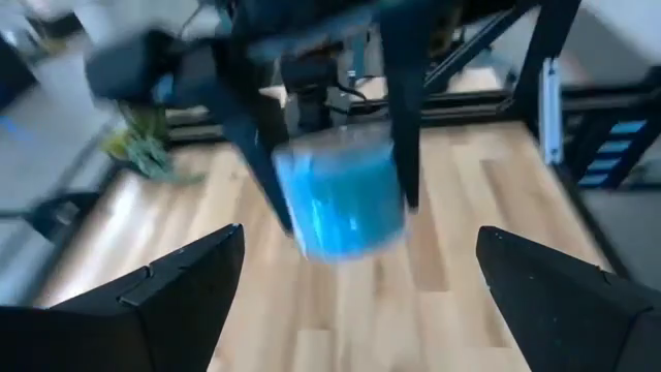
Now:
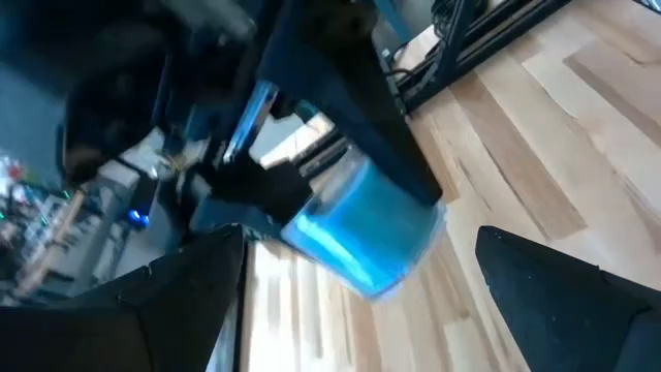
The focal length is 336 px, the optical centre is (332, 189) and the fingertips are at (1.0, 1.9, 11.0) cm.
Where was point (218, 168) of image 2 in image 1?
[232, 58]
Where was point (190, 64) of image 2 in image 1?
out of view
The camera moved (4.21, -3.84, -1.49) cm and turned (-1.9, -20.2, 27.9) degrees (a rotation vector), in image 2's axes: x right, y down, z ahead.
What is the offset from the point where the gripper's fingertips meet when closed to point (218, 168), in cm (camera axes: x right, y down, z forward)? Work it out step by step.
Match in image 1: (232, 58)
Lens distortion: small
With the camera's turn undone = (232, 58) rotated by (1.9, 20.2, -27.9) degrees = (300, 86)
Shift in x = 300 - 218 = 82 px
Pixels from centre = 300 - 332 = -32 px
Depth = (focal length * move right - pixels from centre * move ahead) / shift = (336 * 4.21 - (-32) * (-1.49)) / 82 = (1414.56 - 47.68) / 82 = 1366.88 / 82 = 16.7 cm
Right of the camera = (x - centre x) * depth / focal length = (218 - 332) * 16.7 / 336 = -5.7 cm
Down from the camera = (y - centre y) * depth / focal length = (168 - 189) * 16.7 / 336 = -1.0 cm
From the fingertips = (right, down, depth) - fingertips = (-5.7, -1.0, 16.7) - (1.0, 1.9, 11.0) = (-6.7, -2.9, 5.7) cm
Between the fingers? no
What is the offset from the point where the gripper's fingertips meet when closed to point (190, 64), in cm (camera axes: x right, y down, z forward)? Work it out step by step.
Match in image 1: out of view, so can't triangulate
Depth by eye ~ 12.3 cm
Right of the camera = (x - centre x) * depth / focal length = (190 - 332) * 12.3 / 336 = -5.2 cm
Down from the camera = (y - centre y) * depth / focal length = (64 - 189) * 12.3 / 336 = -4.6 cm
From the fingertips = (right, down, depth) - fingertips = (-5.2, -4.6, 12.3) - (1.0, 1.9, 11.0) = (-6.2, -6.5, 1.3) cm
Between the fingers? no
